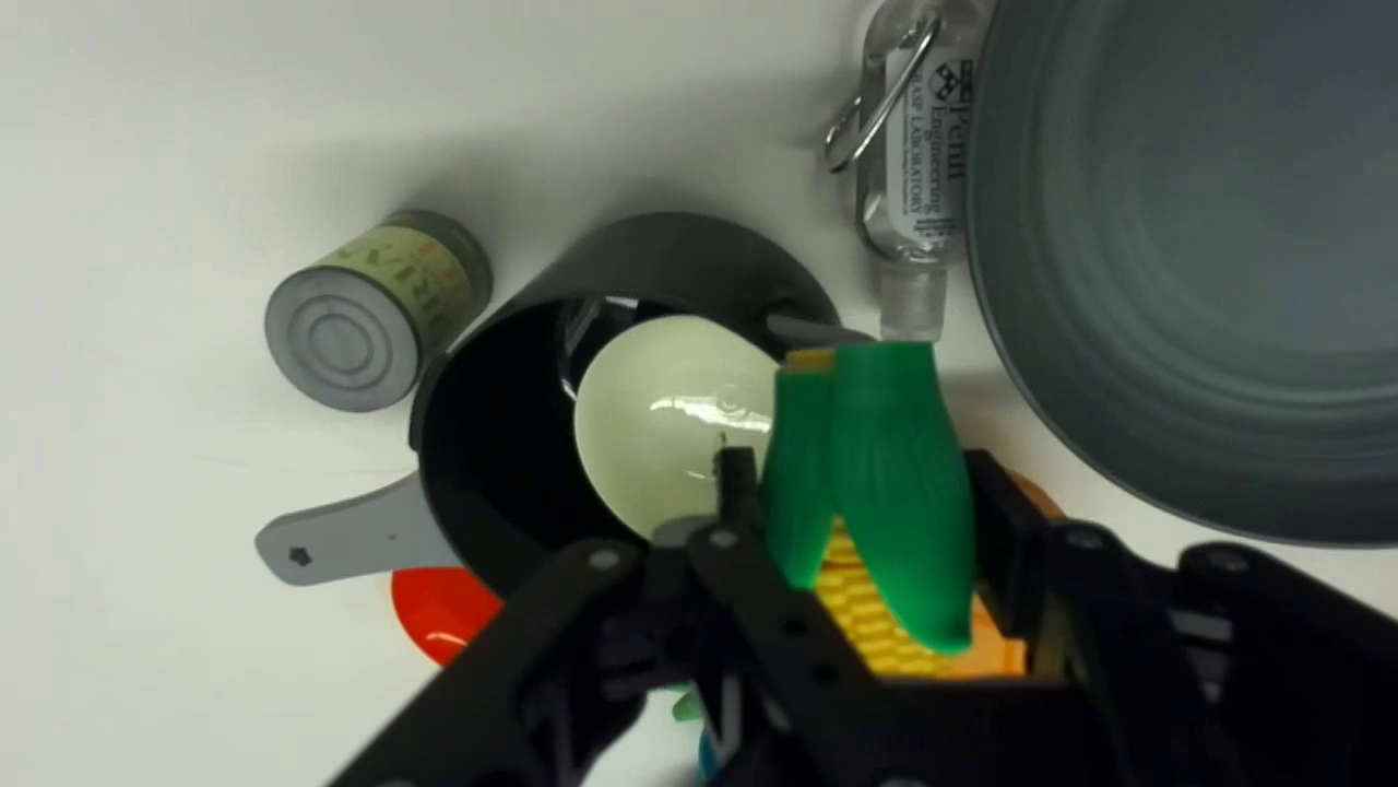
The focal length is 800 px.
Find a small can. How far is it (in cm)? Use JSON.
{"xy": [376, 307], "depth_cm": 21.5}
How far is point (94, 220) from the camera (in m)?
0.277
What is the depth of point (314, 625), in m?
0.361
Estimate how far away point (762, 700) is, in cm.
8.9
